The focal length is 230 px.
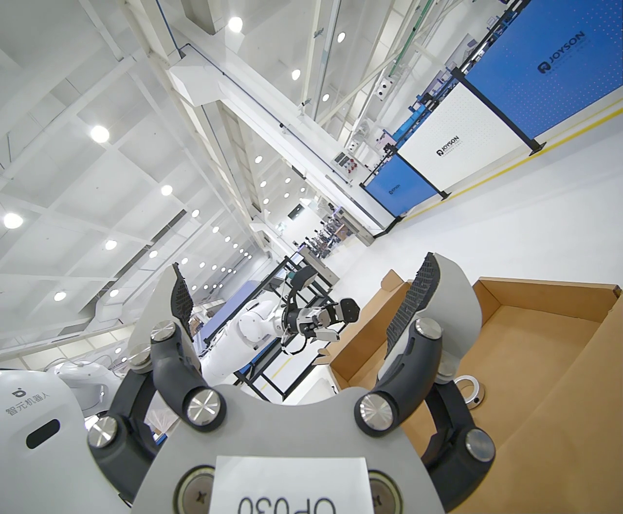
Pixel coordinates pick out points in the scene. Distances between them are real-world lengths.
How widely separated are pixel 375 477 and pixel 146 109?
166.93 inches

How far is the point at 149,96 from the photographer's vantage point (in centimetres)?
285.3

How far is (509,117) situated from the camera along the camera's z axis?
8.076 feet

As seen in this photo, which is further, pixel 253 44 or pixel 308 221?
pixel 308 221

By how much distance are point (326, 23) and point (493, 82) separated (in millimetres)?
2910

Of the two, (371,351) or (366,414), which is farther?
(371,351)

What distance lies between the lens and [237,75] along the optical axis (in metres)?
2.76

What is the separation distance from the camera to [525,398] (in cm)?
27.4

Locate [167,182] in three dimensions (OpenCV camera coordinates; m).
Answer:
(-2.597, -1.334, 4.158)

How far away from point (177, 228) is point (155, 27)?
3.82m

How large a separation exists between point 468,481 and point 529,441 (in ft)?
0.79

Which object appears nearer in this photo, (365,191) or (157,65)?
(157,65)

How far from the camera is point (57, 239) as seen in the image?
3240 millimetres

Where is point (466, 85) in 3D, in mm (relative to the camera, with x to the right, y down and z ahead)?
(1716, -1863, 2387)

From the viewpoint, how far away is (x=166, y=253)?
5.41 metres

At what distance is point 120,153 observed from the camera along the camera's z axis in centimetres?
312.9

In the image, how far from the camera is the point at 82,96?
7.350 ft
